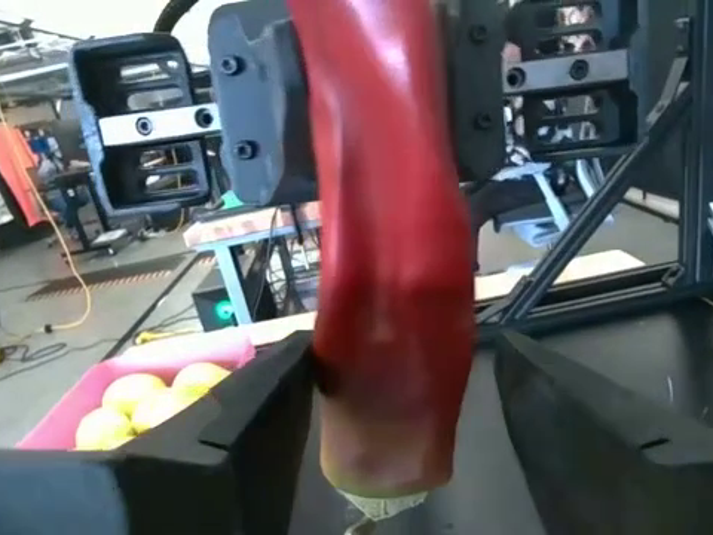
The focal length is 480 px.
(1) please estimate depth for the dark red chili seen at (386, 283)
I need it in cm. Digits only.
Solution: 9.3
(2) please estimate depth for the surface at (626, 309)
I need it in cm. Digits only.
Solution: 52.7
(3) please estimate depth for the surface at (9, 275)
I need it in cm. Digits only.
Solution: 480.3
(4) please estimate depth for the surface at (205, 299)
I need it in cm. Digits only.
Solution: 210.1
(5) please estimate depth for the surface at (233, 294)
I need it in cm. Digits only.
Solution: 165.2
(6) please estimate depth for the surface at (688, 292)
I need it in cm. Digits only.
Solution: 52.1
